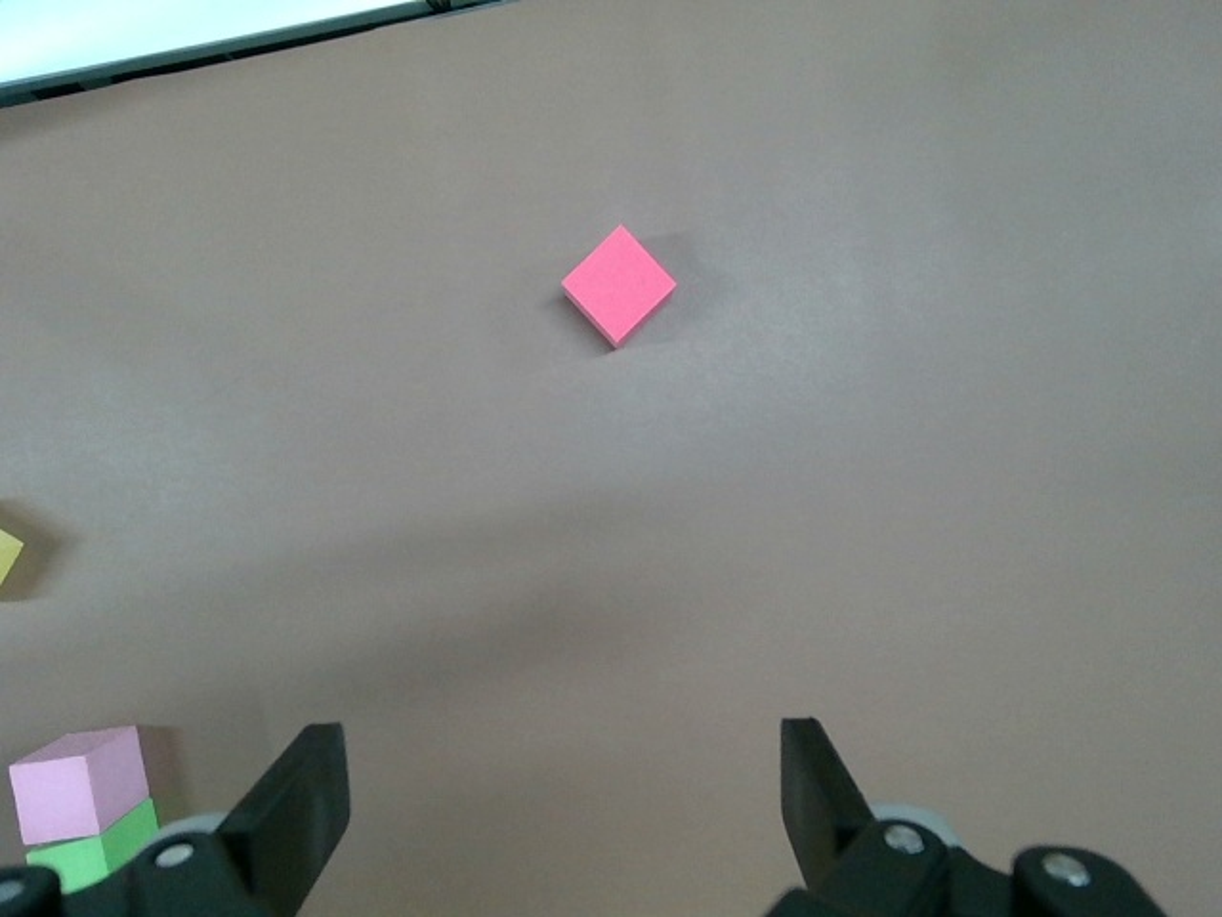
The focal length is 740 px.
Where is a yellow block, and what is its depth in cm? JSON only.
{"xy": [10, 545], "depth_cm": 59.1}
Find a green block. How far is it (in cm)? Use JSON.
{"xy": [83, 860], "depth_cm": 55.8}
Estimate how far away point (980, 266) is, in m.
0.58
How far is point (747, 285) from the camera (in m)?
0.58
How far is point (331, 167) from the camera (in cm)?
58.7
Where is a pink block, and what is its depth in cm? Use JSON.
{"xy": [617, 285], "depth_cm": 52.8}
